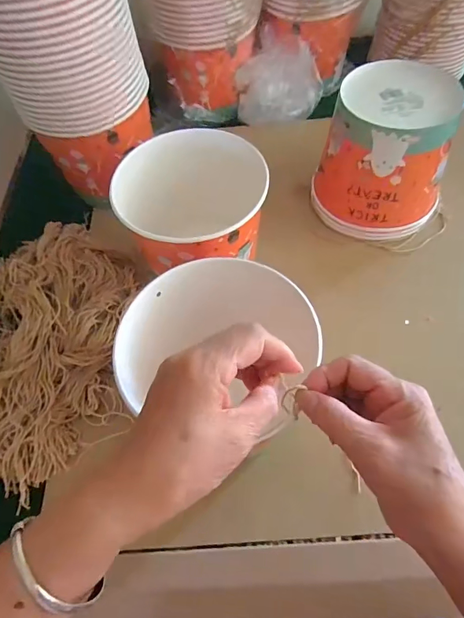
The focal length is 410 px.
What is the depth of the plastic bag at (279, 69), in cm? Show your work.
Edges: (268, 24), (268, 124)
Actual size ≈ 15.8 cm
Size in the image = 124 - 24 = 100 px
Depth = focal length · actual size / size in the image = 410 · 15.8 / 100 = 64.8 cm
